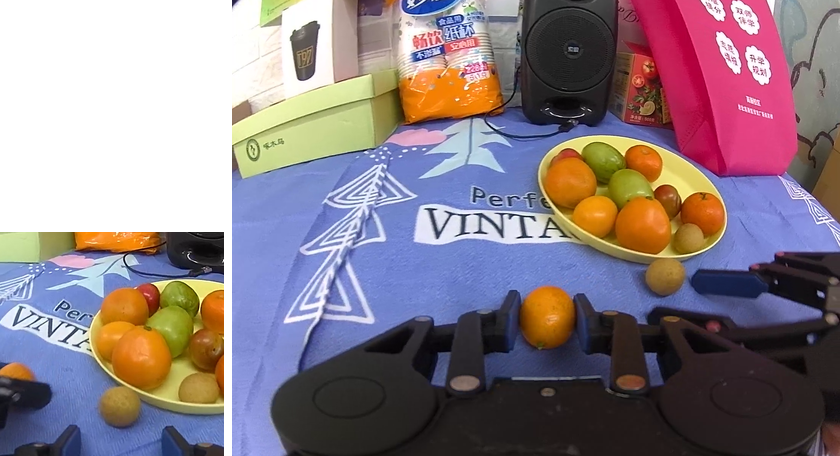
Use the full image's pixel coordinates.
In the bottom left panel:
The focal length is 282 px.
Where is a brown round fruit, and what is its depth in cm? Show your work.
Location: (120, 406)
Opposite edges: (99, 403), (140, 410)
Size in pixels = √((140 − 99)² + (410 − 403)²) = 42 px
Real size ≈ 2.6 cm
Distance from the camera = focal length × real size / size in pixels = 282 × 2.6 / 42 = 17.5 cm
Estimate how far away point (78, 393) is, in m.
0.202
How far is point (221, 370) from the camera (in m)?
0.181
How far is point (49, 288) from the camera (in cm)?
34.3
